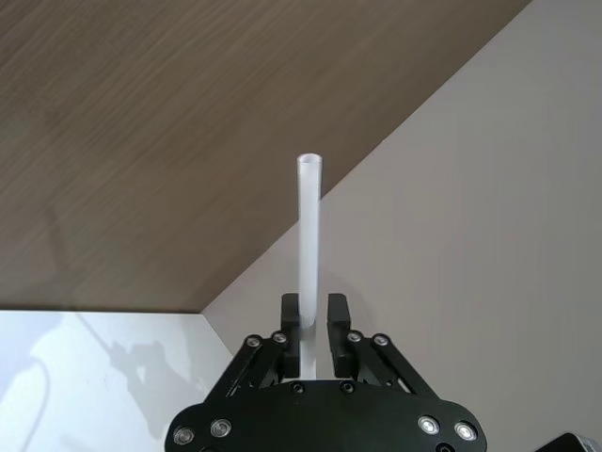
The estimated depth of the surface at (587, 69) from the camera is 599 mm.
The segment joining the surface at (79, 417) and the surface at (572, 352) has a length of 644 mm.
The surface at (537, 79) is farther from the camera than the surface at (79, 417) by 274 mm.
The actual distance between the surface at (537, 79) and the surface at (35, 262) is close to 768 mm.
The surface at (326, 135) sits 552 mm from the camera.
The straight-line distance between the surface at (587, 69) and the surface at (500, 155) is 190 mm.
